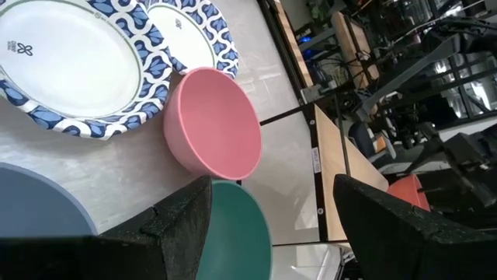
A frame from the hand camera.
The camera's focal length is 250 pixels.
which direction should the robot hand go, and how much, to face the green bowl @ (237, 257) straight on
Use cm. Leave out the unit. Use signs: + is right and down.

[-2.9, +20.6]

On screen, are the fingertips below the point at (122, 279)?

no

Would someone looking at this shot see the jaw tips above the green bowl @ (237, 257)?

yes

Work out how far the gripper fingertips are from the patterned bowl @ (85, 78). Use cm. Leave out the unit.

27.5

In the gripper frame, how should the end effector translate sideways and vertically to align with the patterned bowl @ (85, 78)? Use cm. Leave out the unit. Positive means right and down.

[-19.7, -2.7]

